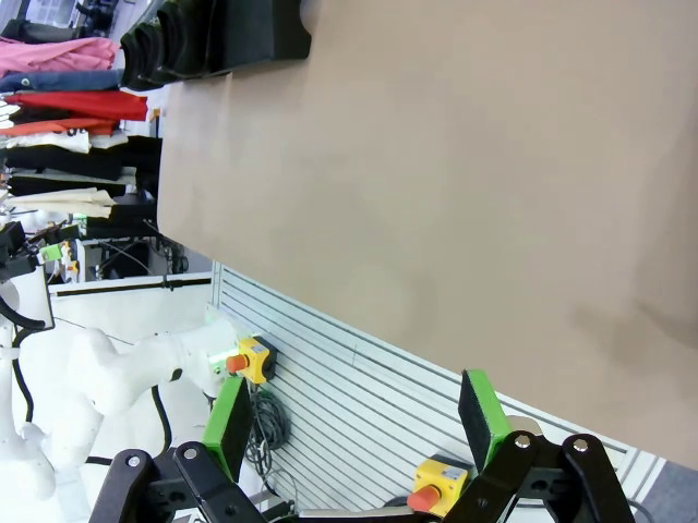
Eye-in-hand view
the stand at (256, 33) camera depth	489mm
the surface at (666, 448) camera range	254mm
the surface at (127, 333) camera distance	1068mm
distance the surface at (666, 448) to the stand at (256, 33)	702mm
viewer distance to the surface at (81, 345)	715mm
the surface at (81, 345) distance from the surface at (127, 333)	367mm
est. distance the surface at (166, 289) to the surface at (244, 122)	747mm
